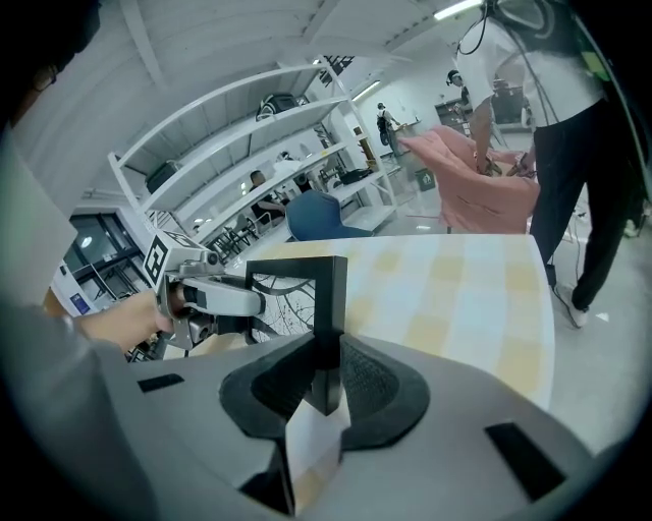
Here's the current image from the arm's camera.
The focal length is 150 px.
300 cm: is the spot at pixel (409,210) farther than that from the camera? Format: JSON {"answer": false}
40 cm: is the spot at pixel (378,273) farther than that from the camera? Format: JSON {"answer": false}
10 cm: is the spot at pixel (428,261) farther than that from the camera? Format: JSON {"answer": true}
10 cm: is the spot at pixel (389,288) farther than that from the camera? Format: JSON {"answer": true}
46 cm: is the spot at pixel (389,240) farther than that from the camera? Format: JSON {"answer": false}
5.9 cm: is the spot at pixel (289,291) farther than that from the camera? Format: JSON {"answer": true}
